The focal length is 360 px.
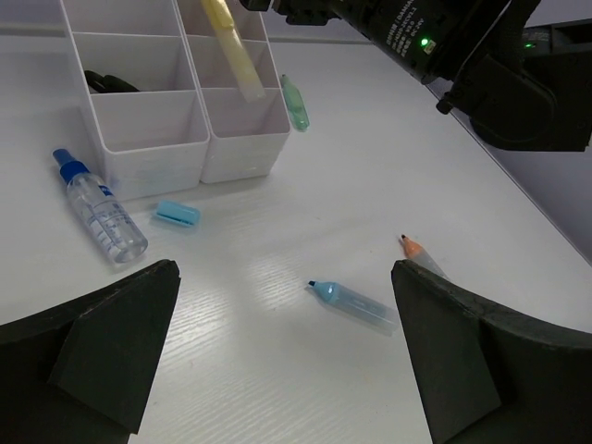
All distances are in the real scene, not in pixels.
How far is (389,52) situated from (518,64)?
73 millimetres

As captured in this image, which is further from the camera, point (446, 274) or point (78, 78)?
point (446, 274)

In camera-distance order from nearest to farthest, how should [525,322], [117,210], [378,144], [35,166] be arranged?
[525,322]
[117,210]
[35,166]
[378,144]

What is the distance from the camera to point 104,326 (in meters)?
0.095

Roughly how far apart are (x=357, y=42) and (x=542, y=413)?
793 mm

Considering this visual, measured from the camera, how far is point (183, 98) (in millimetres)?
337

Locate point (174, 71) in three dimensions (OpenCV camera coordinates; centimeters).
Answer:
(-12.5, -15.6, 36.1)

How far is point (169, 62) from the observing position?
35.4 centimetres

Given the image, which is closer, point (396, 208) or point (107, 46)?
point (107, 46)

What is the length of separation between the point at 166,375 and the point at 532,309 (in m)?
0.452

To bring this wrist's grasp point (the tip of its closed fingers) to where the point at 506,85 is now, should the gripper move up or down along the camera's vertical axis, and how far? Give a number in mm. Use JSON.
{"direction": "up", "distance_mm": 94}

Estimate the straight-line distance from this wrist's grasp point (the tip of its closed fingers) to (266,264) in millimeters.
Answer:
222

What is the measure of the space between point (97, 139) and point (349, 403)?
31.5 centimetres

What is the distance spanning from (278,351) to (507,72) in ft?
0.877

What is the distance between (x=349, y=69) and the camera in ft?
2.149

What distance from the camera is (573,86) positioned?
189 mm

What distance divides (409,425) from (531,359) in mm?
314

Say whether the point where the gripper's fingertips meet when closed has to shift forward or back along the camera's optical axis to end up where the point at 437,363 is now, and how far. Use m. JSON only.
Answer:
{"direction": "back", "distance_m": 0.045}

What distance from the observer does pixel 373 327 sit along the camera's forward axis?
37.1 centimetres

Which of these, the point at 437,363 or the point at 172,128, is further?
the point at 172,128

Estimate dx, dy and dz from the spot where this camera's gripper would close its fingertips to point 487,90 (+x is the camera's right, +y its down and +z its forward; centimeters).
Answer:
(11.1, -9.3, 5.1)

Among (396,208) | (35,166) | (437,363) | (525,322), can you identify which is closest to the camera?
(525,322)

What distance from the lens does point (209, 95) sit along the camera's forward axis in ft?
1.155

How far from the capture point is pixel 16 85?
1.248ft

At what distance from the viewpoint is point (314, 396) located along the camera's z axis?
12.27 inches

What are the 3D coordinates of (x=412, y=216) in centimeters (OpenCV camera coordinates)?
(15.3, -1.4, 48.9)

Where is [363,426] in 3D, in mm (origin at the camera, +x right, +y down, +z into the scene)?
(57, 173, 312)
